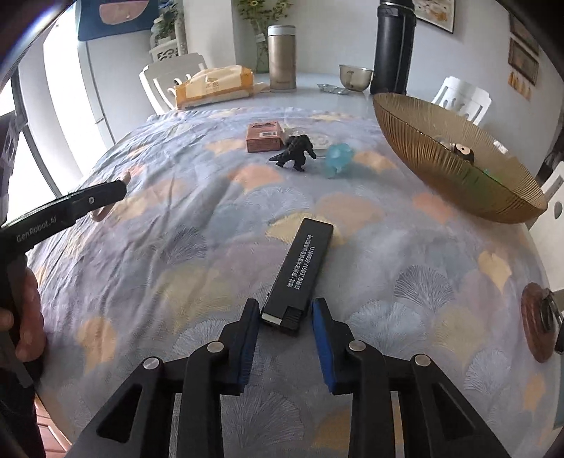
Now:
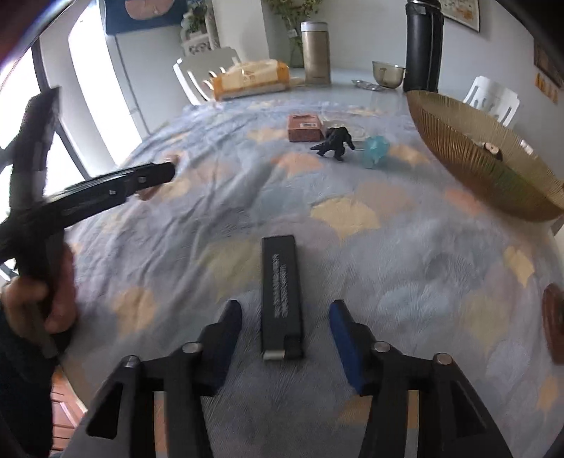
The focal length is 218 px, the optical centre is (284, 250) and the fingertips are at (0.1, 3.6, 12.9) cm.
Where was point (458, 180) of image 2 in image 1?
[427, 185]
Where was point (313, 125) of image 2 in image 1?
[274, 133]
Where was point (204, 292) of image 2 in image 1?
[162, 323]
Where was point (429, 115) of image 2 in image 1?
[396, 119]
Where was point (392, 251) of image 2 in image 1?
[357, 269]
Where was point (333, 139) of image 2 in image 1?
[293, 149]
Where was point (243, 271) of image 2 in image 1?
[199, 299]
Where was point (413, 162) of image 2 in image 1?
[379, 168]
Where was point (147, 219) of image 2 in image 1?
[104, 243]
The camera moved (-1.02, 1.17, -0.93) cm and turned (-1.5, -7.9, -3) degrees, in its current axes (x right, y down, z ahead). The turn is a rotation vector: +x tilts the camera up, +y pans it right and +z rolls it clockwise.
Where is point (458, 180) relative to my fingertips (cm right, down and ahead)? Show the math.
In image 1: (427, 185)
Lens distortion: too large to triangulate
Estimated depth ≈ 17.3 cm
Right of the camera ≈ 19.3 cm
Down from the camera ≈ -7.7 cm
From the fingertips = (right, down, depth) - fingertips = (19.3, -7.7, 17.3) - (0.1, 3.6, 12.9) = (19.2, -11.3, 4.4) cm
Would the fingertips close on that exact spot? no
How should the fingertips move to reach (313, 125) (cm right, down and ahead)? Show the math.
In image 1: (274, 133)
Lens distortion: too large to triangulate
Estimated depth ≈ 23.6 cm
Right of the camera ≈ 3.7 cm
Down from the camera ≈ -15.5 cm
From the fingertips = (right, down, depth) - fingertips = (3.7, -15.5, 23.6) - (0.1, 3.6, 12.9) = (3.6, -19.1, 10.7) cm
Would the fingertips close on that exact spot? no
